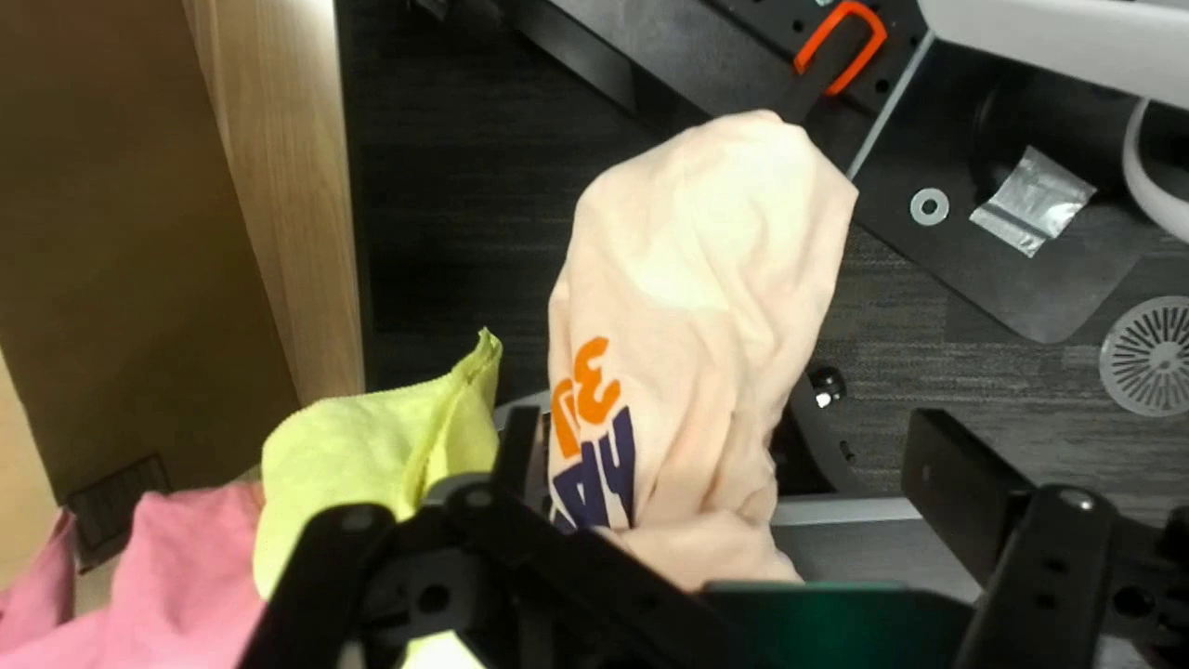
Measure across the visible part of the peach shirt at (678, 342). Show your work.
Physical size ≈ 12.7 cm
Edges: (548, 323), (807, 362)
Size in pixels = √((807 − 548)² + (362 − 323)²) = 262 px
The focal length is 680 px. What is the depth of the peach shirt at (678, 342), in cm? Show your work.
Distance = focal length × physical size ÷ size in pixels = 680 × 12.7 ÷ 262 = 33.0 cm
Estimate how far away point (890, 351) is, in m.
1.355
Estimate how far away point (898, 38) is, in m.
0.341
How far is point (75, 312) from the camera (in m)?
0.428
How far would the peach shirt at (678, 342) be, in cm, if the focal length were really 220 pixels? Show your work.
Distance = focal length × physical size ÷ size in pixels = 220 × 12.7 ÷ 262 = 10.7 cm
